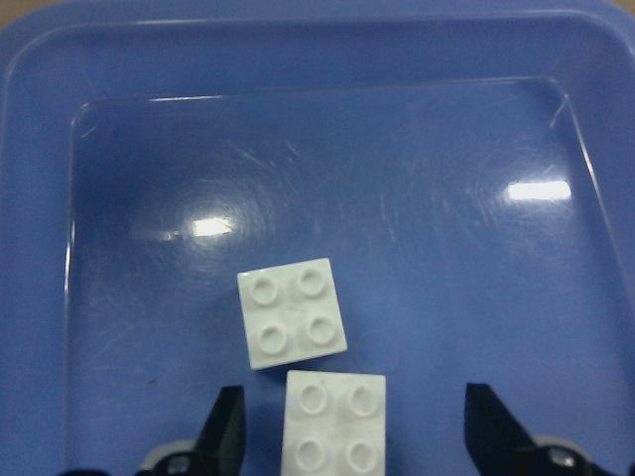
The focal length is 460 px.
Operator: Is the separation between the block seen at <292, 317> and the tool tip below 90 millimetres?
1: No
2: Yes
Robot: 2
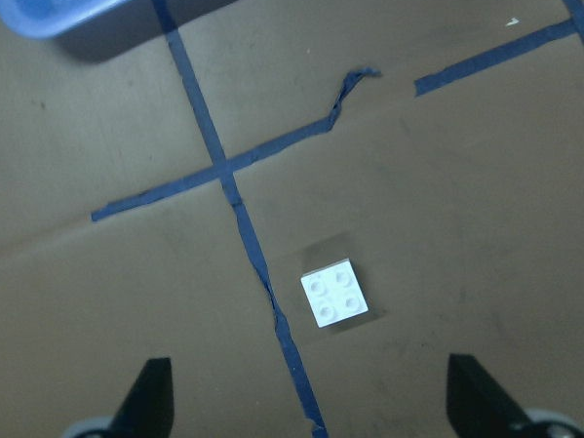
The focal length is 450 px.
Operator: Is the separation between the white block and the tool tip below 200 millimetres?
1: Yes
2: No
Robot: 1
